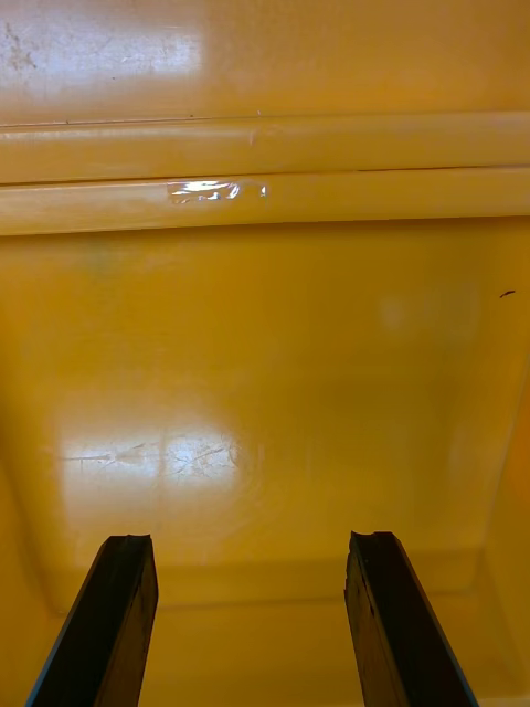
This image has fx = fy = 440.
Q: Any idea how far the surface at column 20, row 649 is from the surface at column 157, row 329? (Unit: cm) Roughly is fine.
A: ~23 cm
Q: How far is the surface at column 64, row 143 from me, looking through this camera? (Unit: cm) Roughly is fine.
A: ~13 cm
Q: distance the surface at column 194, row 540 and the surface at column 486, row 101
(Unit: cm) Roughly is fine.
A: ~29 cm
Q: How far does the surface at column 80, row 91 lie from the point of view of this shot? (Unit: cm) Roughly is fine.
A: ~18 cm
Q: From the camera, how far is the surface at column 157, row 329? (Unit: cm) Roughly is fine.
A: ~22 cm
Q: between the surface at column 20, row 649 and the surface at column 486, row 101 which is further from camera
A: The surface at column 20, row 649
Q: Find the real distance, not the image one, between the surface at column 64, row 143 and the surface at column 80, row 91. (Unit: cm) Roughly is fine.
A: ~7 cm
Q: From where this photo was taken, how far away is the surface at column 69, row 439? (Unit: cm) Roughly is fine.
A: ~25 cm
